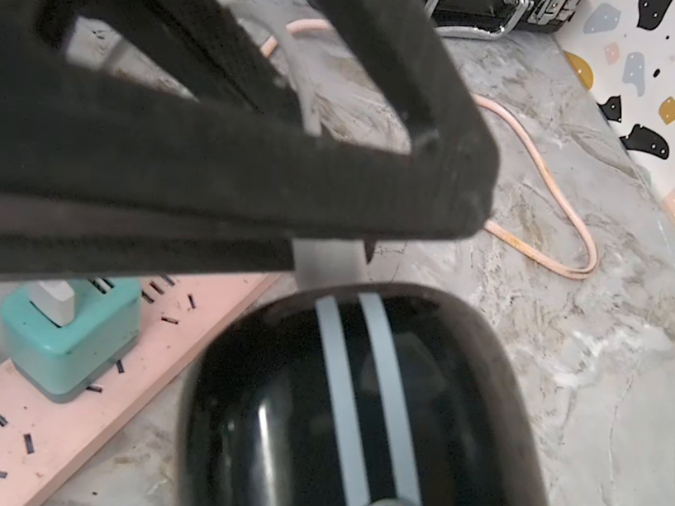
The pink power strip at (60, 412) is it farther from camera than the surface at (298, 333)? yes
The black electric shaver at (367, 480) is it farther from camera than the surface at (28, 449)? no
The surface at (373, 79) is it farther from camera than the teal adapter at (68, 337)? no
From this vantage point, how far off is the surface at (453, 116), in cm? 7.8 cm
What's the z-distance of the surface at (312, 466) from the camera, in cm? 6.9 cm
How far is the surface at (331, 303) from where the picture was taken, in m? 0.080 m
